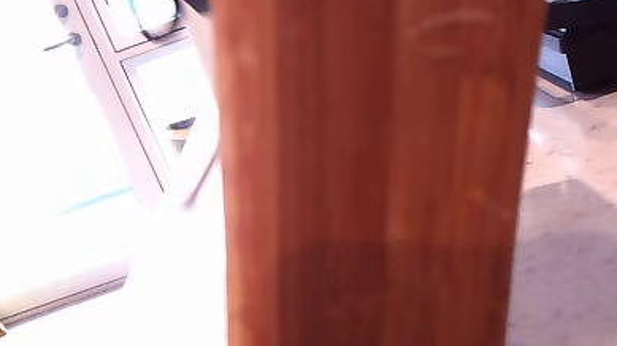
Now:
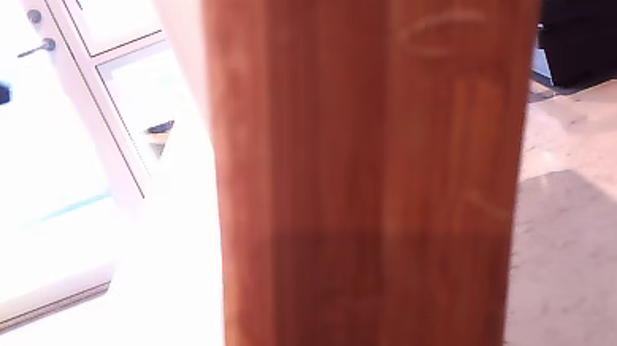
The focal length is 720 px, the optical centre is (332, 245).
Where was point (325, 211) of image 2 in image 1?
moved
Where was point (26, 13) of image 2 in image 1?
[53, 7]
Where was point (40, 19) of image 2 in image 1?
[67, 14]
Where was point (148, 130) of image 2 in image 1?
[170, 126]
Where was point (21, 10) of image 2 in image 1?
[48, 4]
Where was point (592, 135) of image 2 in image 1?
[612, 141]
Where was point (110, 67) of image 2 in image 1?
[134, 63]
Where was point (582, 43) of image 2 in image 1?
[605, 48]
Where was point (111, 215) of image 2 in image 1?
[132, 209]
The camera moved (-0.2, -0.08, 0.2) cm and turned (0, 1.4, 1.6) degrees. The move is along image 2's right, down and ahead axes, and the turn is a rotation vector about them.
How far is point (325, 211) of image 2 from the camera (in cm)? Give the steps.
Same point in image 1: it moved, so can't triangulate
Estimated depth ≈ 8.7 cm
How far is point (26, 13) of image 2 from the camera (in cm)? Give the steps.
Same point in image 1: (53, 7)
Lens distortion: small
With the camera's turn undone = (53, 7) rotated by (0, -1.4, -1.6) degrees = (26, 13)
Disparity in x = 26 − 26 = 0 px, too small to triangulate
Estimated depth ≈ 250.3 cm
